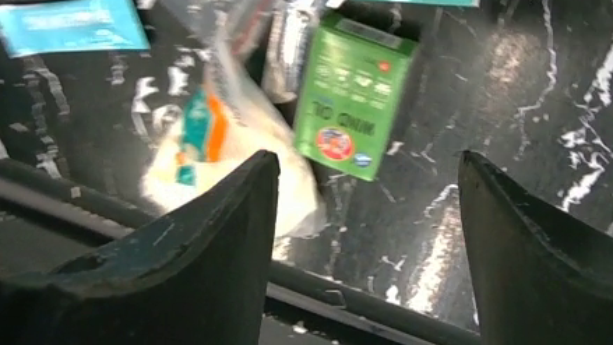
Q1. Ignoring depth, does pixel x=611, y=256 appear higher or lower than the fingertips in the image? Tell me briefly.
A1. In the image, pixel x=611, y=256 appears lower than the fingertips.

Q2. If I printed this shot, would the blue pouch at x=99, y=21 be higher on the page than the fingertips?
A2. Yes.

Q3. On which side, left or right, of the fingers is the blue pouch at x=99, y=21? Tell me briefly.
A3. Easy: left.

